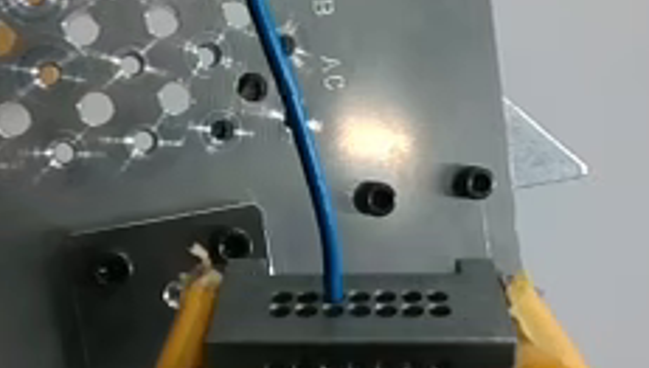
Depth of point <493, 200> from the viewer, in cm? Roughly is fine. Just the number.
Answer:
24
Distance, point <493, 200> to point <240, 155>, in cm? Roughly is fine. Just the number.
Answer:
7
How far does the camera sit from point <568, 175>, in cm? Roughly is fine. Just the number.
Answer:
27
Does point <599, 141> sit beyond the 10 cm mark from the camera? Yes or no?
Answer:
yes
